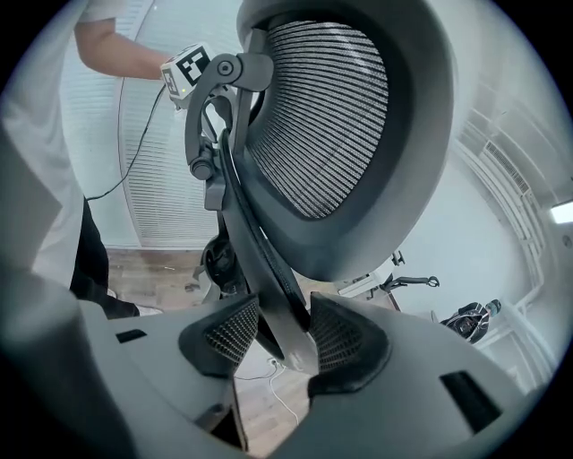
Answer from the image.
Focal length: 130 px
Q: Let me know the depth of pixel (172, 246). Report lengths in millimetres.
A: 883
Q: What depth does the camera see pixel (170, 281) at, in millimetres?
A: 759
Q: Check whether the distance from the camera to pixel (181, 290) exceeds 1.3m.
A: no
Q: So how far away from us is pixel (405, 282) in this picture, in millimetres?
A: 1455
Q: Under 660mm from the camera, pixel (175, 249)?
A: no
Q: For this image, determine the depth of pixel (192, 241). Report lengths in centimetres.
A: 101
